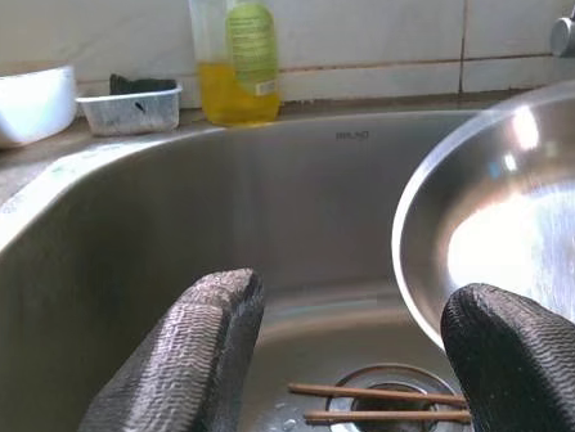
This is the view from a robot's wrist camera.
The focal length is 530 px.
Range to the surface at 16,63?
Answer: 49.2 cm.
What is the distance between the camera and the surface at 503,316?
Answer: 7.9 cm.
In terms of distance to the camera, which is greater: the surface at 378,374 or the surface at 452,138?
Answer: The surface at 378,374.
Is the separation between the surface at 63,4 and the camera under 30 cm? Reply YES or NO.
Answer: NO.
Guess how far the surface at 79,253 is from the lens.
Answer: 32.1 cm.
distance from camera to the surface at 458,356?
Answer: 9.4 cm.
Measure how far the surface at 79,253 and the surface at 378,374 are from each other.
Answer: 26.1 cm.
